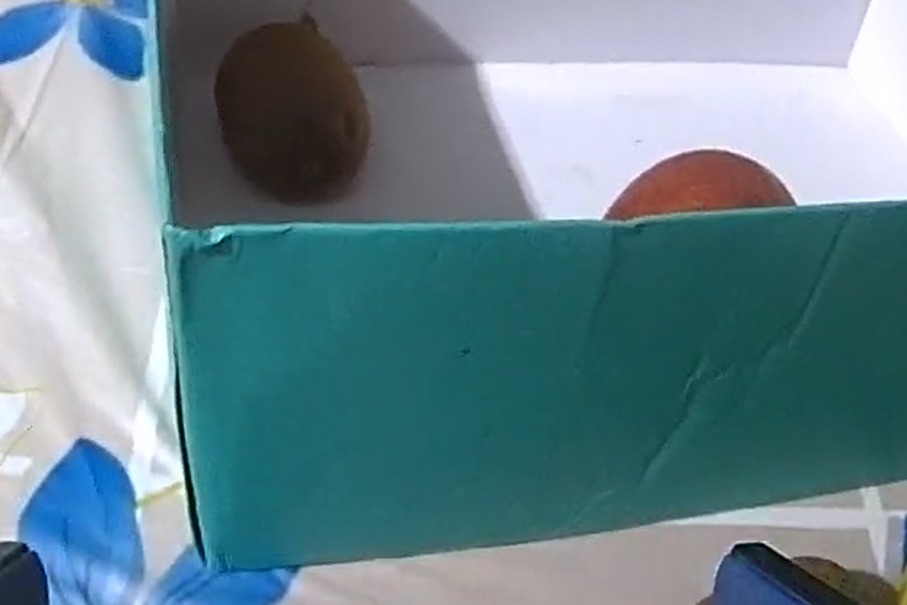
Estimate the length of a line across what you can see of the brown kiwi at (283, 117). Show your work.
Physical span ≈ 4.8 cm
Edge pixels: (220, 136), (364, 93)
Span in the image = sqrt((364 - 220)^2 + (136 - 93)^2) = 150 px
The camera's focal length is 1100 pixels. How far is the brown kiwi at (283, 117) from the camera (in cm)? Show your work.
Distance from the camera = focal length * physical span / span in the image = 1100 * 4.8 / 150 = 35.2 cm
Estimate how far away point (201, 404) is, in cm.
20.6
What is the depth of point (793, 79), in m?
0.418
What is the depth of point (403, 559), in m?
0.258
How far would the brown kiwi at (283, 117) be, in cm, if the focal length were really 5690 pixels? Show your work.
Distance from the camera = focal length * physical span / span in the image = 5690 * 4.8 / 150 = 182.1 cm
